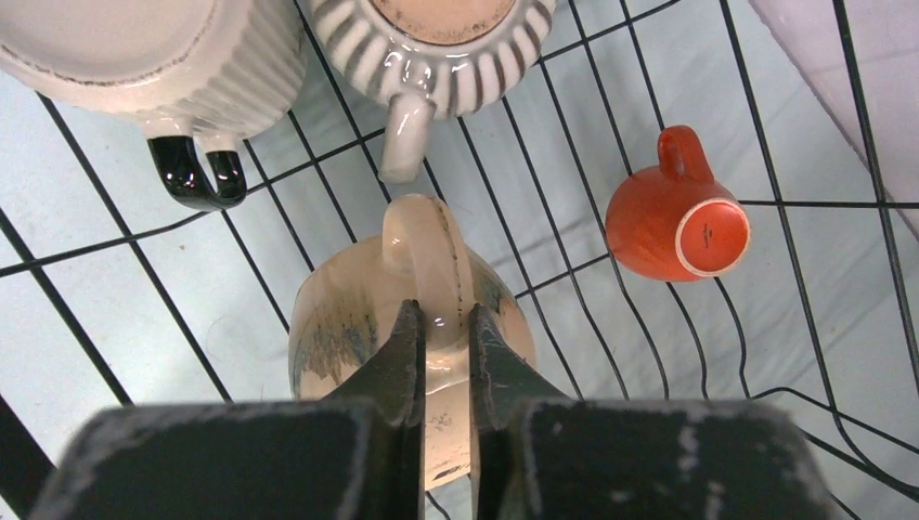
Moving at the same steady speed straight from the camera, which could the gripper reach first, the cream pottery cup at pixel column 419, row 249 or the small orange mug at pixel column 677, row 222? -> the cream pottery cup
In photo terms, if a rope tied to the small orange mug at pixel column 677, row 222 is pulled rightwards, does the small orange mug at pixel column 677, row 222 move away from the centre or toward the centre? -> away from the centre
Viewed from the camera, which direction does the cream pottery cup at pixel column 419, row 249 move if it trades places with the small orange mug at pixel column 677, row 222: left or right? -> right
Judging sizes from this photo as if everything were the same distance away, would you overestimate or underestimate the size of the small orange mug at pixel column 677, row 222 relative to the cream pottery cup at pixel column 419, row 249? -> underestimate
